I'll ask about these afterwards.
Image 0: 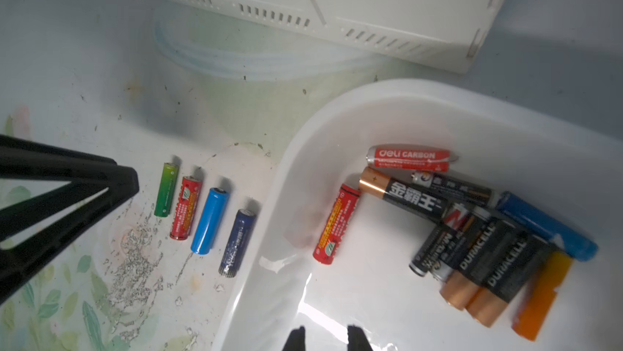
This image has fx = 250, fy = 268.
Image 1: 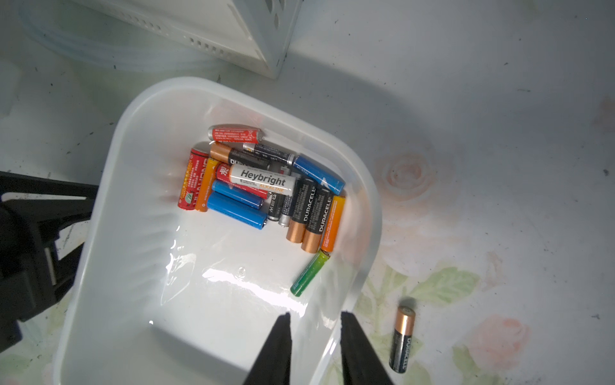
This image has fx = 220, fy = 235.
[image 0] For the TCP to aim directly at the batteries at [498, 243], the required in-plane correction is 88 millimetres right and 13 millimetres up.
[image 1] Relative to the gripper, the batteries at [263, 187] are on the left.
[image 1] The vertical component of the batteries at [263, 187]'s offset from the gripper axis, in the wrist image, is 21 millimetres up.
